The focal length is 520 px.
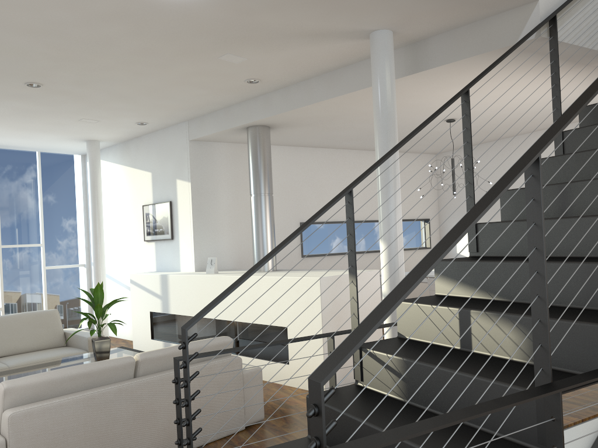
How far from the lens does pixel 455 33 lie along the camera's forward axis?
3258 millimetres

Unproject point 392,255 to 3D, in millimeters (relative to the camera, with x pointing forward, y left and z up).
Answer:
(3209, -577, -110)

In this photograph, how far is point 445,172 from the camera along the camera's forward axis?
22.8 ft

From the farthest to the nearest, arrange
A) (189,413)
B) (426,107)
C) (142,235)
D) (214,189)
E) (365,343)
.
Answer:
1. (142,235)
2. (214,189)
3. (426,107)
4. (365,343)
5. (189,413)

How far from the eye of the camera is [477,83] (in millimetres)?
3774

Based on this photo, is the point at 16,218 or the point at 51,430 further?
the point at 16,218

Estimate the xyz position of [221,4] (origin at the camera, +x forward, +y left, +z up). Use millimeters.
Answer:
(2769, 417, 1249)

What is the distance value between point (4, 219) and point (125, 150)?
171cm

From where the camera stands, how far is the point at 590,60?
11.1ft

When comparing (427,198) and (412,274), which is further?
(427,198)

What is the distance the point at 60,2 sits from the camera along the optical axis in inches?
105

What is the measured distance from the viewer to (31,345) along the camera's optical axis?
15.4 feet

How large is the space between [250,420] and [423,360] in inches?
63.3

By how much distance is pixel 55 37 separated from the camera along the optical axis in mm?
3097

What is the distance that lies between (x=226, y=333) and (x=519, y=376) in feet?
10.6

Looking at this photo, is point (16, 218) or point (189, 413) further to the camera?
point (16, 218)

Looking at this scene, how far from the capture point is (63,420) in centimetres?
235

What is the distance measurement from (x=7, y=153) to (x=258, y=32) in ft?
15.1

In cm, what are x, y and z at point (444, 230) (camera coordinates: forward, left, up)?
(700, -196, 9)

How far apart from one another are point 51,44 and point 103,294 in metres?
1.77

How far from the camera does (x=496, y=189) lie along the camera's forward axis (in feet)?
4.45

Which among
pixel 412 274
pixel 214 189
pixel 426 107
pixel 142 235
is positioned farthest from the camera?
pixel 142 235

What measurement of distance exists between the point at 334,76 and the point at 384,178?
3.83ft
